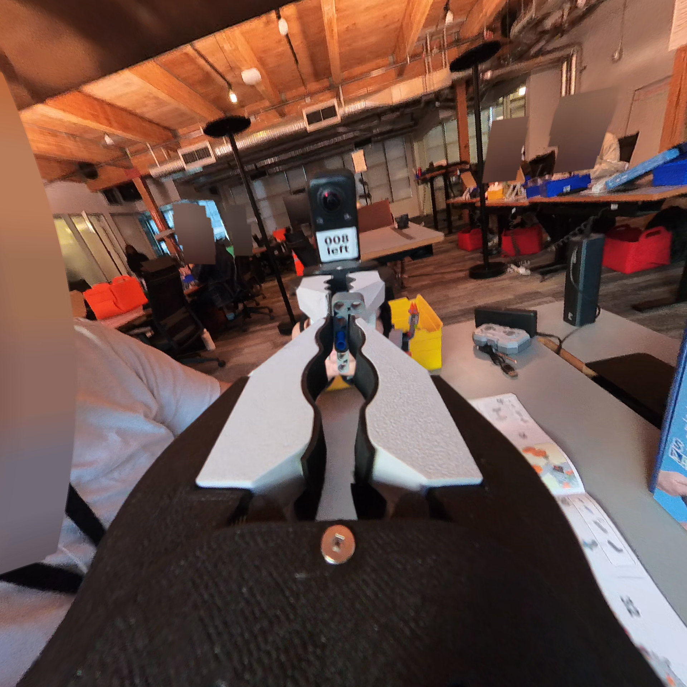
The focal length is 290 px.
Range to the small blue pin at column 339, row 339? Close to 14.4 cm.
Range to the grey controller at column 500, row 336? Close to 59.4 cm.
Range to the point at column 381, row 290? Close to 19.9 cm.
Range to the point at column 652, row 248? Close to 223.7 cm.
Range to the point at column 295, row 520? Close to 36.9 cm.
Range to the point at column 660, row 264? Close to 229.4 cm.
